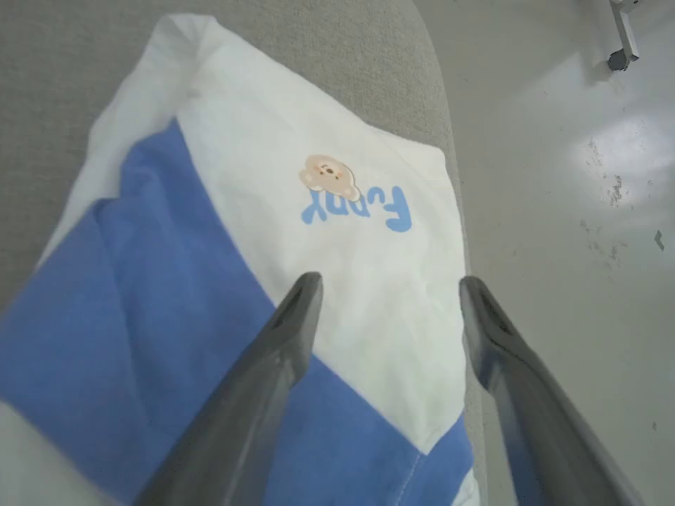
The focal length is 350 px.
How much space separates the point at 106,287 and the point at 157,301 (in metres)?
0.02

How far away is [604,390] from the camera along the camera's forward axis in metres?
0.69

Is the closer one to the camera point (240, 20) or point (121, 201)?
point (121, 201)

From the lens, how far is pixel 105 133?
14.1 centimetres

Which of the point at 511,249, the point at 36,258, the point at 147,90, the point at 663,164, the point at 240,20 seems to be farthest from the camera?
the point at 663,164

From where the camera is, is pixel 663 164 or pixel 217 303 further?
pixel 663 164

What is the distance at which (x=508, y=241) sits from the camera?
2.230ft

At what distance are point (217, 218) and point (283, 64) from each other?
93 mm

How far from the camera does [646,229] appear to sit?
2.761ft

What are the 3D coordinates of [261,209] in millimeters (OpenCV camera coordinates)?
(-31, -18, 148)

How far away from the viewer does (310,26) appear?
193mm

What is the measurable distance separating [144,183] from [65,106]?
43 mm

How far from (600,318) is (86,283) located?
92.0cm

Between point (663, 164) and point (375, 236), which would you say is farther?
point (663, 164)

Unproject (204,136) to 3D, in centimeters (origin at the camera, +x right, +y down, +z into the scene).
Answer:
(-5.3, -4.7, 14.4)

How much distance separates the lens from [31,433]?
0.384ft

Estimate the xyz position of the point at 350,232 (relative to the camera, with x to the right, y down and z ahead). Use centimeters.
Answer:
(0.7, -1.0, 16.3)

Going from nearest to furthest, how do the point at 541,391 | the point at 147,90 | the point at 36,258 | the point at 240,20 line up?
1. the point at 541,391
2. the point at 36,258
3. the point at 147,90
4. the point at 240,20

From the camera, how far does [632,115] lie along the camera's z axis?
93.0 centimetres

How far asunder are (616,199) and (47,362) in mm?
1101

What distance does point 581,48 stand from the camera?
2.988 feet

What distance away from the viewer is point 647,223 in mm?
850

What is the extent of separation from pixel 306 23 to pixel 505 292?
0.61 metres
